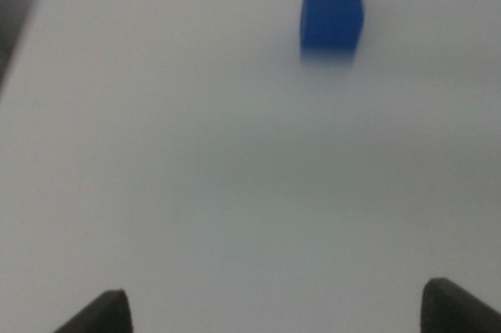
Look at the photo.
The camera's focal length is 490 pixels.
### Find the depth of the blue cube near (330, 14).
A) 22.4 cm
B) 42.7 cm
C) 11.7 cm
B

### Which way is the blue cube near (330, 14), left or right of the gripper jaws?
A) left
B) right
B

